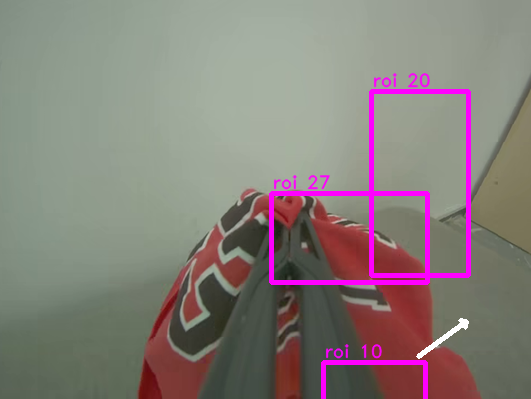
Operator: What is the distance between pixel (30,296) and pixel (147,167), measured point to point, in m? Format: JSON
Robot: {"answer_m": 0.234}
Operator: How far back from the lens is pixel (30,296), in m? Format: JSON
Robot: {"answer_m": 0.364}
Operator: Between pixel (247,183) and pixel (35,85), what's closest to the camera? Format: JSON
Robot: {"answer": "pixel (35,85)"}
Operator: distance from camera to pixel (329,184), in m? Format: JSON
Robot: {"answer_m": 0.605}
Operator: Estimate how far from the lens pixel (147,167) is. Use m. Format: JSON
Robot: {"answer_m": 0.390}
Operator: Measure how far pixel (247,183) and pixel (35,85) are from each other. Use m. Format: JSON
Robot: {"answer_m": 0.305}
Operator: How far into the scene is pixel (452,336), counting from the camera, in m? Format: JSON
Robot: {"answer_m": 0.327}
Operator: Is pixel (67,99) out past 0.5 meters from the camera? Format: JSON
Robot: {"answer": false}
